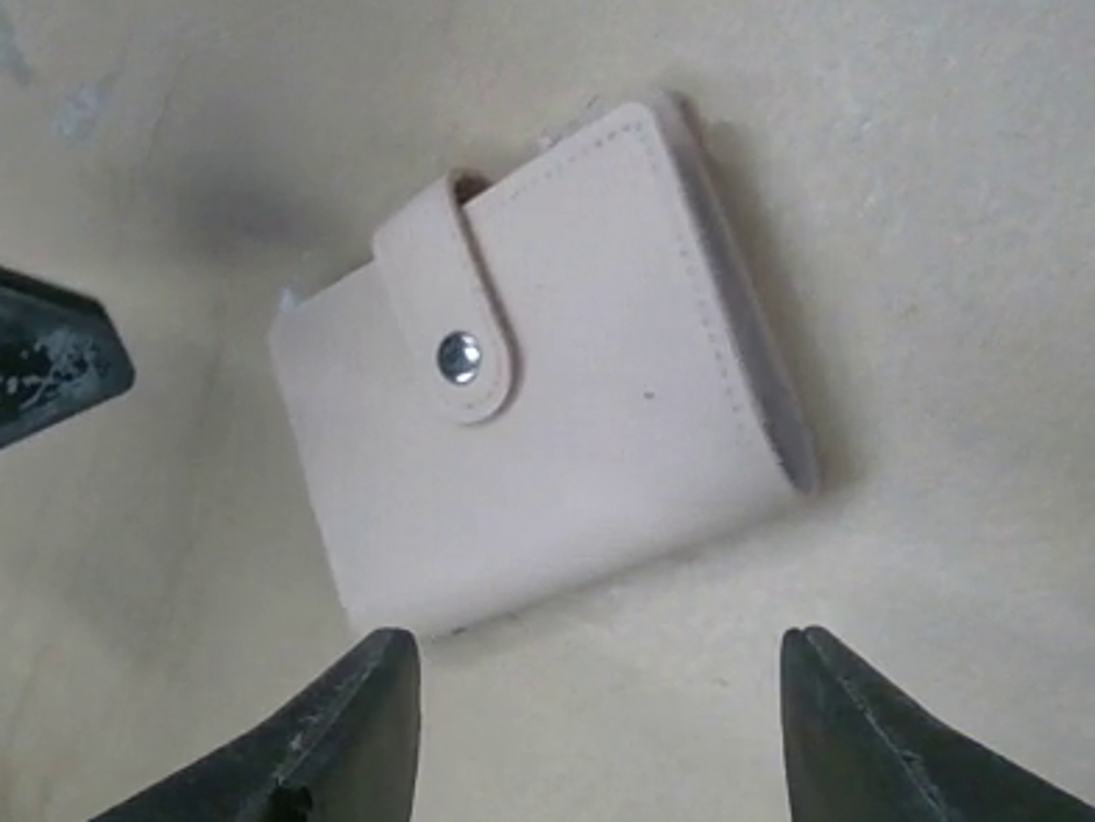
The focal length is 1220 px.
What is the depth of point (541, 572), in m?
0.230
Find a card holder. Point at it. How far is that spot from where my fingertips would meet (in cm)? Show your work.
Where the fingertips would meet: pixel (597, 651), depth ≈ 15.0 cm
Card holder: pixel (550, 430), depth ≈ 21.8 cm
Forward = object depth - fingertip depth = 21.8 - 15.0 = 6.8 cm
Right of the fingertips ≈ -0.9 cm
Down from the fingertips ≈ -3.3 cm
Total distance = √(forward² + right² + down²) = √(6.8² + (-0.9)² + (-3.3)²) = 7.6 cm
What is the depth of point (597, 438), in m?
0.214
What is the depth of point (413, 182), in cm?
24.9
